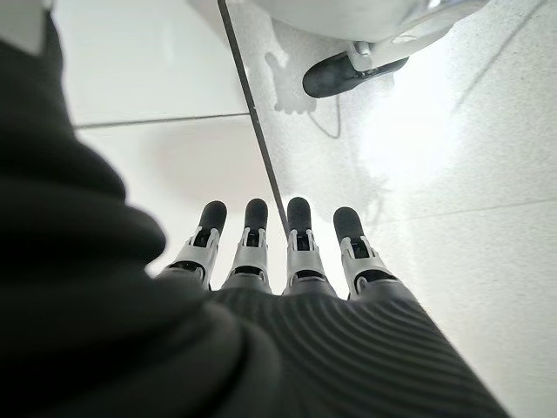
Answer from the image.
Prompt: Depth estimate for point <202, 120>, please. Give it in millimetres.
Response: 350 millimeters

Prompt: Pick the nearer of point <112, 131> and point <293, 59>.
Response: point <112, 131>

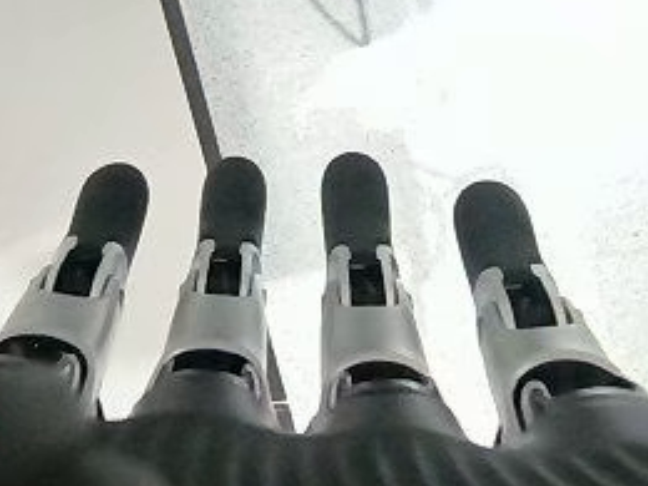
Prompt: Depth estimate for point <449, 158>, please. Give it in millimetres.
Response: 554 millimeters

